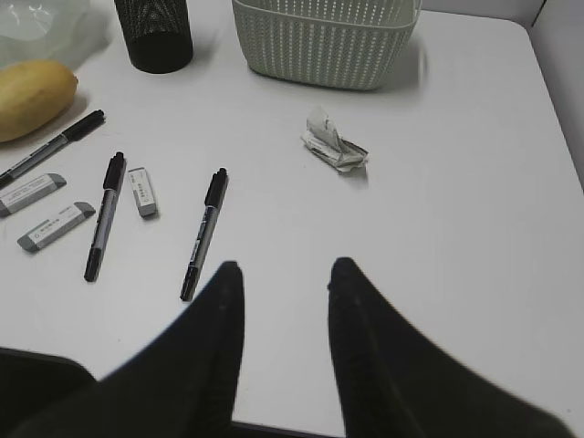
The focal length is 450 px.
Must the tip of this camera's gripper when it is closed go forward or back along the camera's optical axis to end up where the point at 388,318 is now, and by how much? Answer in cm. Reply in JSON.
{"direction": "back", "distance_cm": 3.3}

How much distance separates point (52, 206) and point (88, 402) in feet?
1.222

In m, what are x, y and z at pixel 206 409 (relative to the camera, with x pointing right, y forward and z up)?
(-0.013, 0.069, -0.032)

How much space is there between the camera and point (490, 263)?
37.3 cm

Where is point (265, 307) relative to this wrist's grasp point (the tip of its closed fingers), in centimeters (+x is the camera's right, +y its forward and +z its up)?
(-2.1, 21.8, -5.4)

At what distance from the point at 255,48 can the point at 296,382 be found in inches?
13.32

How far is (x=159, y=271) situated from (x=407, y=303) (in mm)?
195

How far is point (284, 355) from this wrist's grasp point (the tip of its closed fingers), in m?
0.214

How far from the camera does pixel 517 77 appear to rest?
0.534 metres

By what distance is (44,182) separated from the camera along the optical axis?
1.276ft

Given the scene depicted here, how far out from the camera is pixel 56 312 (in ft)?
1.083

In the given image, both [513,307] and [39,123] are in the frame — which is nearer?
[513,307]

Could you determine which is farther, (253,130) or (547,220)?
(253,130)

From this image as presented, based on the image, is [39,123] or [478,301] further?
[39,123]

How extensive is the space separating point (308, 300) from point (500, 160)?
0.249 meters

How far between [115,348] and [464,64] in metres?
0.484

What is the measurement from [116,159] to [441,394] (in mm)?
400

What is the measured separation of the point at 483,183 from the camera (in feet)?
1.401

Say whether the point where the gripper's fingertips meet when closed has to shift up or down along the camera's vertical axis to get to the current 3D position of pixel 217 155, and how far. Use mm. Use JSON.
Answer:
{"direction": "up", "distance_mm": 71}

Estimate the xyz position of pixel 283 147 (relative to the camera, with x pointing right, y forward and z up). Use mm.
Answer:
(-11, 445, 55)

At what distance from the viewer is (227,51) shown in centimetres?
53.8

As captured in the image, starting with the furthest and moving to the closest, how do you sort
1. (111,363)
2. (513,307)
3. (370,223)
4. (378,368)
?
1. (370,223)
2. (513,307)
3. (111,363)
4. (378,368)

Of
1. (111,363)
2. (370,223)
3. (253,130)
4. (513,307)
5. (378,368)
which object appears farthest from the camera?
(253,130)

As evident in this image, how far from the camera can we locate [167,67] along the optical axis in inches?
19.88

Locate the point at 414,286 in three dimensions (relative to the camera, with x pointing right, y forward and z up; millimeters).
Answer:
(96, 356, -66)

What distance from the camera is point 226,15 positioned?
585mm

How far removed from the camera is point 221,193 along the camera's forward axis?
1.305 feet
